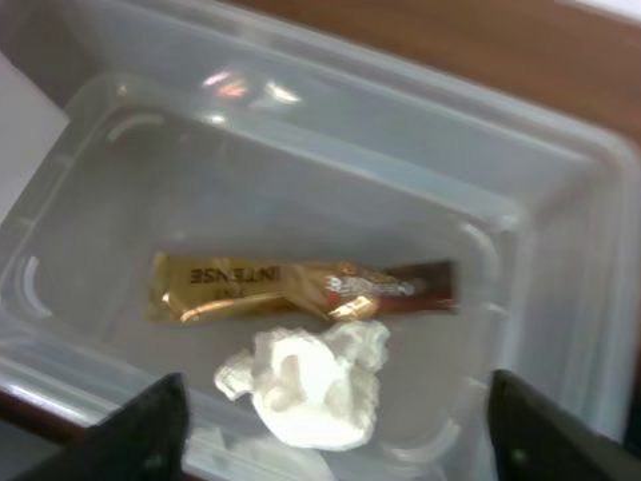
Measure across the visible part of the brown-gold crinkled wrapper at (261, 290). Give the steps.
Physical size ~ 17.3 cm
Edges: (150, 287), (453, 296)
Size in pixels = sqrt((453 - 150)**2 + (296 - 287)**2) = 303 px
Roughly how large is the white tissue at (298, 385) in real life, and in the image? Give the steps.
Physical size ~ 8.3 cm
Edges: (217, 385), (377, 385)
Size in pixels = 377 - 217 = 160 px
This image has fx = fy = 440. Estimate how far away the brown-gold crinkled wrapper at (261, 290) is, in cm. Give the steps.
Depth = focal length * physical size / size in pixels = 440 * 17.3 / 303 = 25.1 cm
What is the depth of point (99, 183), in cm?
28.4
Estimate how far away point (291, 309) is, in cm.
25.5
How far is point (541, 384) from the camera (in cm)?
19.1
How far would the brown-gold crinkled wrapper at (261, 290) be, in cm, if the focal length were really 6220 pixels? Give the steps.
Depth = focal length * physical size / size in pixels = 6220 * 17.3 / 303 = 355.1 cm
